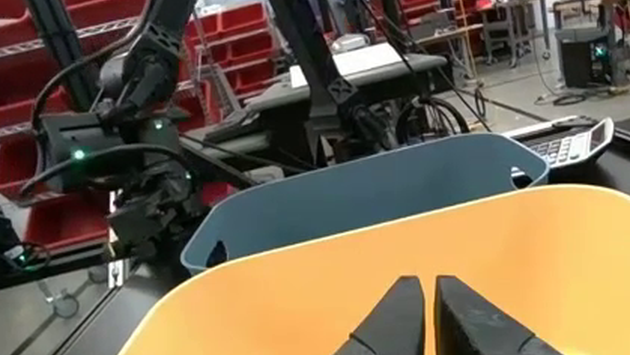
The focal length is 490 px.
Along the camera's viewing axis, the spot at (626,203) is 242 mm out.
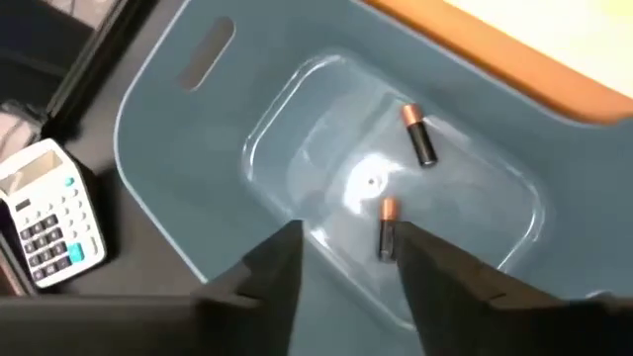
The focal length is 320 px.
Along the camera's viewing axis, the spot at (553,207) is 212 mm out.
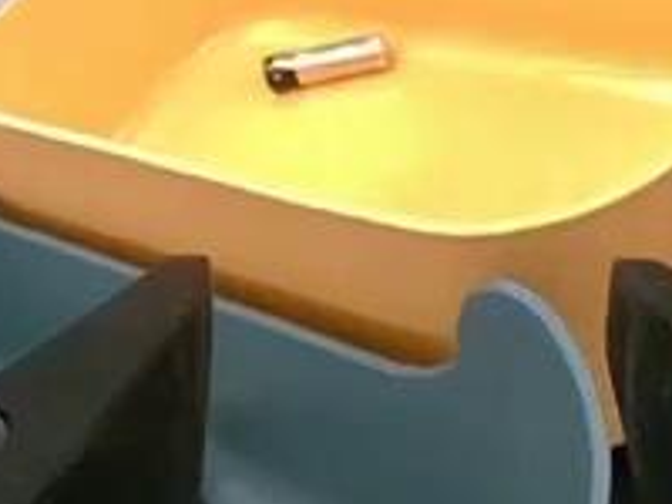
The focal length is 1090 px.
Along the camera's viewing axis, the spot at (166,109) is 444 mm out.
